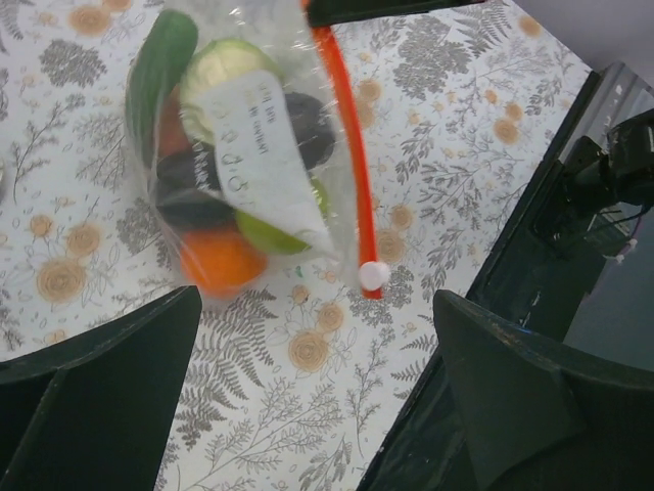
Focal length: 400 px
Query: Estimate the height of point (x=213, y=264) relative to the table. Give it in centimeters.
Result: About 8 centimeters.
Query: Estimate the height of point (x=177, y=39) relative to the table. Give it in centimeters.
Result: About 16 centimeters.
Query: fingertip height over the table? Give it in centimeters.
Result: About 26 centimeters.
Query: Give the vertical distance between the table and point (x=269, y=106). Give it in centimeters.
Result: About 20 centimeters.
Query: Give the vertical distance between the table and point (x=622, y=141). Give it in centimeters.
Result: About 11 centimeters.
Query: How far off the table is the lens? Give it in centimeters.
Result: About 40 centimeters.
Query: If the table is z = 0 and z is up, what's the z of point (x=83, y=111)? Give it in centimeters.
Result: About 0 centimeters.
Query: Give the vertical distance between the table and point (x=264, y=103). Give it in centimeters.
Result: About 19 centimeters.
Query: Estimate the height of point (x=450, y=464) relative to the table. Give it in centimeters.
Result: About 0 centimeters.
